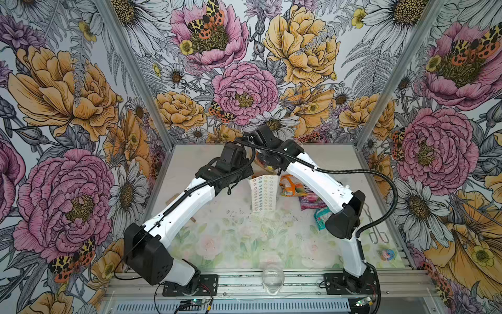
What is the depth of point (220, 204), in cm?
97.7
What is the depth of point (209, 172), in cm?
55.7
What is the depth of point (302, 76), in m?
0.951
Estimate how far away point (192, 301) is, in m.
0.725
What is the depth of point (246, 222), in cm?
92.2
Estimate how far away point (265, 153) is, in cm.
62.5
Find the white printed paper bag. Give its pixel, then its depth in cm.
(263, 188), 81.4 cm
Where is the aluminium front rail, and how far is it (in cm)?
(309, 292), 74.5 cm
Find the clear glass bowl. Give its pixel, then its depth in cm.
(273, 276), 78.9 cm
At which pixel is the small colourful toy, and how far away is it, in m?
(388, 255), 0.774 m
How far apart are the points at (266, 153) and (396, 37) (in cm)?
76.4
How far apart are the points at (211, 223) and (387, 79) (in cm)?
108.0
